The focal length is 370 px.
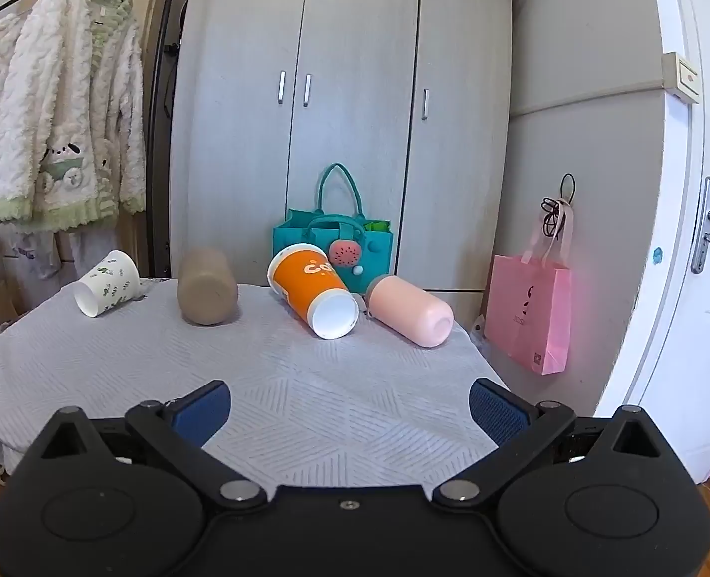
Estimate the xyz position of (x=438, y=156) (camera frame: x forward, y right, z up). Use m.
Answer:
(1.064, 0.253, 0.400)

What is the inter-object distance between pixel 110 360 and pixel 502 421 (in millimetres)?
354

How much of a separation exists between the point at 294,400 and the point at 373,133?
2.934ft

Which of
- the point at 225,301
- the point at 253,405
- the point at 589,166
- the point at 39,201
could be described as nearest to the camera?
the point at 253,405

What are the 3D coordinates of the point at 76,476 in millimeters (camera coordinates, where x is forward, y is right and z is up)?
(48, -52, -34)

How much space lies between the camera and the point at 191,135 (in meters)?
0.907

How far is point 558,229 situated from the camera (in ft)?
2.703

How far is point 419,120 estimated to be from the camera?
3.341 feet

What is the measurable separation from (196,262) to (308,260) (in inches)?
5.57

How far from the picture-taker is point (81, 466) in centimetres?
5.1

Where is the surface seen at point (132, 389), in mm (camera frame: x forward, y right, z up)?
(274, -194, -87)

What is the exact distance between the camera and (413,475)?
231mm

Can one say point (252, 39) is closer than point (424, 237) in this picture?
Yes

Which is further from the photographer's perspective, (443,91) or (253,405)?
(443,91)

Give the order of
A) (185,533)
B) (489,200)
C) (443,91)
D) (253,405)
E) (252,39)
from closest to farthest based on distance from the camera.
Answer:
(185,533), (253,405), (252,39), (443,91), (489,200)

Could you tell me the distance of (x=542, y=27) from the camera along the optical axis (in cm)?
84.8

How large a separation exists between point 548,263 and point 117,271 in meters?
0.894

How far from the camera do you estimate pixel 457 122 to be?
1040mm

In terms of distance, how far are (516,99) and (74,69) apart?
128.4 centimetres

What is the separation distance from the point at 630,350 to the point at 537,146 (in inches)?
26.08

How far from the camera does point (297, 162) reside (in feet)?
3.257

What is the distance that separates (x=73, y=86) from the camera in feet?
1.782

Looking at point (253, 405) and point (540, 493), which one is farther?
point (253, 405)
